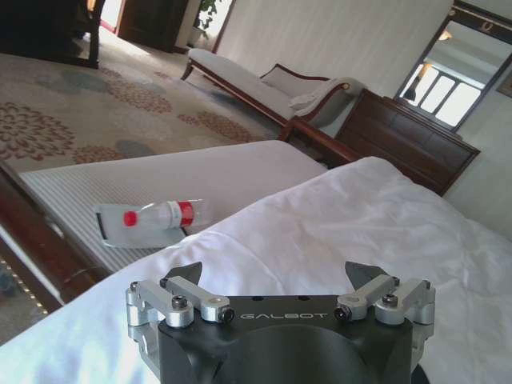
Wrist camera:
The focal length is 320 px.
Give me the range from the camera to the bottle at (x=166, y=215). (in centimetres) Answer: 70.3 centimetres.
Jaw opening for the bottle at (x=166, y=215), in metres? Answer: 0.060 metres.
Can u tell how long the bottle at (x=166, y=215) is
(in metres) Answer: 0.207 metres.
